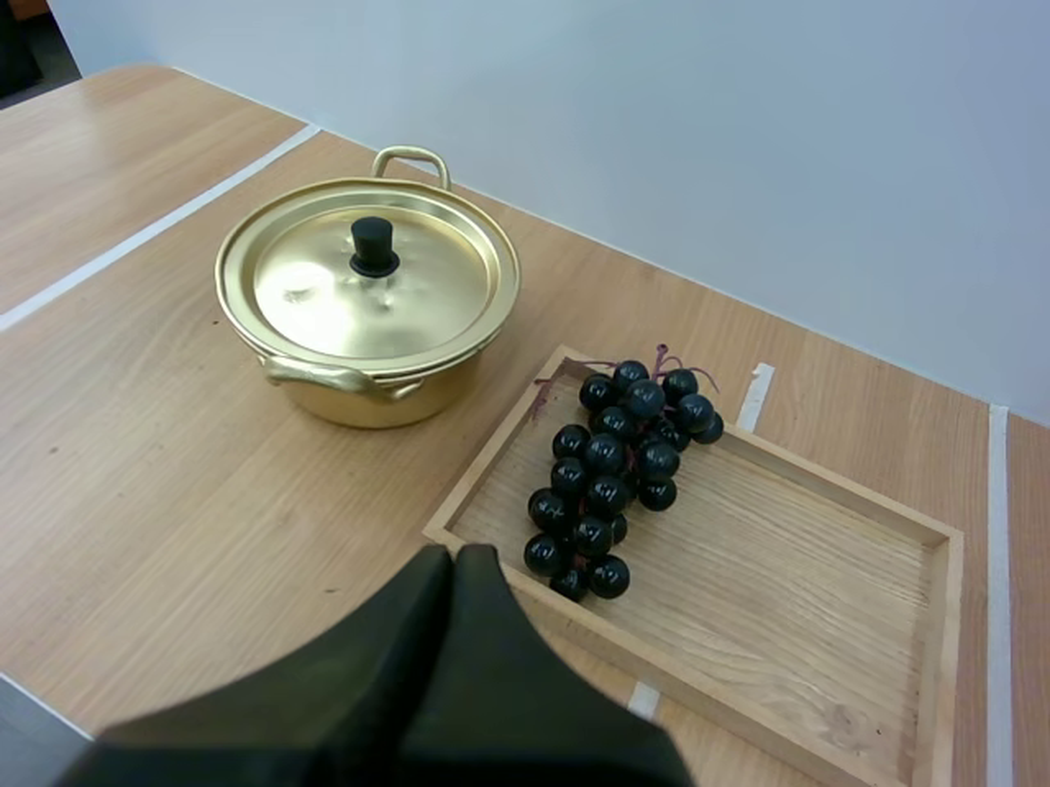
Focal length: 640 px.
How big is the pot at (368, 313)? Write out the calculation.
Physical size ≈ 17.0 cm
Opposite edges: (306, 187), (453, 403)
Size in pixels = √((453 − 306)² + (403 − 187)²) = 261 px
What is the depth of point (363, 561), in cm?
33.2
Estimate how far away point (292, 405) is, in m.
0.389
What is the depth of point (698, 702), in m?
0.296
